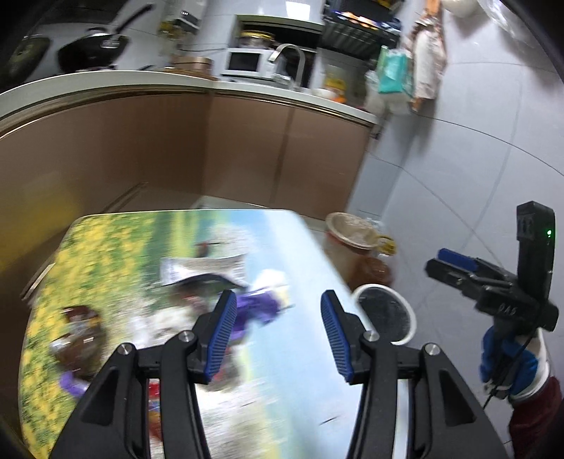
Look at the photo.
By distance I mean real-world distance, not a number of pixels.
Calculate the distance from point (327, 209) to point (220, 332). 50.4 inches.
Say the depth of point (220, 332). 3.4 inches.
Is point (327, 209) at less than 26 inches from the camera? No.
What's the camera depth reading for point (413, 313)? 25.8 inches.
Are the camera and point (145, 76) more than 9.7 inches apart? Yes.
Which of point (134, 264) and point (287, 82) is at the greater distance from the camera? Point (287, 82).
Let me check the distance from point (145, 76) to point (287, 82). 44.7 inches.
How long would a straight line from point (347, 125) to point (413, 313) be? 37.3 inches.
